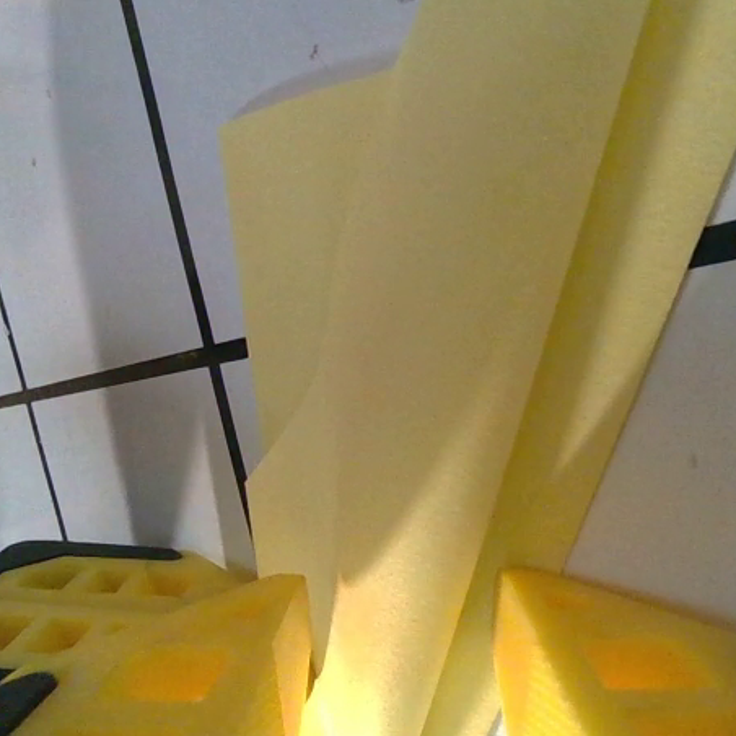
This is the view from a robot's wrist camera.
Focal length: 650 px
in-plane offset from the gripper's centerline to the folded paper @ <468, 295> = Right by 0.8 centimetres, up by 4.4 centimetres
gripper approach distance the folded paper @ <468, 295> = 0.9 centimetres
